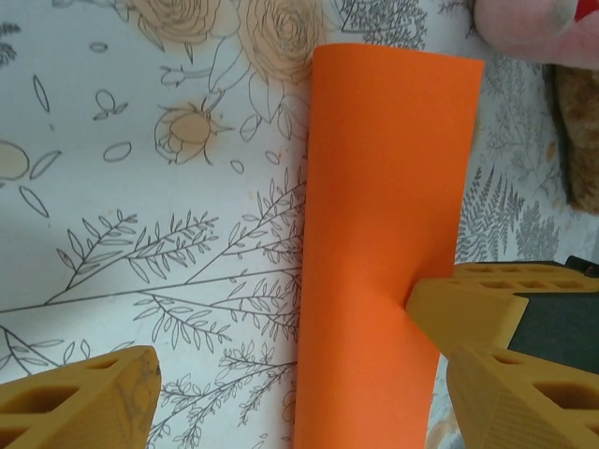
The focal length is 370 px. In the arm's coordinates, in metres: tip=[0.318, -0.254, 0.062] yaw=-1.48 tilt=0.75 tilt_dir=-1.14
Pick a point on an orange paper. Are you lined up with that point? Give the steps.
Orange paper: pixel (394, 109)
Where the gripper would land, going straight down: (206, 299)
Offset right in the picture ≈ 0.056 m
Offset up in the picture ≈ 0.064 m
Picture right, in the arm's axes = (cos(yaw), sin(yaw)) = (cos(-1.48), sin(-1.48)) = (0.091, -0.996)
Picture up, in the arm's axes = (-sin(yaw), cos(yaw)) = (0.996, 0.091)
Move = offset right × picture right + offset up × picture up = 0.056 × (0.091, -0.996) + 0.064 × (0.996, 0.091) = (0.069, -0.050) m
Goal = tip + move = (0.318, -0.254) + (0.069, -0.050) = (0.387, -0.304) m
Length of the move = √(0.069² + (-0.050)²) = 0.085 m
Lined up (within 0.02 m)? 0.085 ≥ 0.02, so no
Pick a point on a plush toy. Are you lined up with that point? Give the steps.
Plush toy: pixel (546, 32)
Where the gripper would land, going straight down: (206, 299)
Offset right in the picture ≈ 0.154 m
Offset up in the picture ≈ 0.102 m
Picture right, in the arm's axes = (cos(yaw), sin(yaw)) = (cos(-1.48), sin(-1.48)) = (0.091, -0.996)
Picture up, in the arm's axes = (-sin(yaw), cos(yaw)) = (0.996, 0.091)
Move = offset right × picture right + offset up × picture up = 0.154 × (0.091, -0.996) + 0.102 × (0.996, 0.091) = (0.116, -0.144) m
Goal = tip + move = (0.318, -0.254) + (0.116, -0.144) = (0.434, -0.398) m
Length of the move = √(0.116² + (-0.144)²) = 0.185 m
Lined up (within 0.02 m)? 0.185 ≥ 0.02, so no
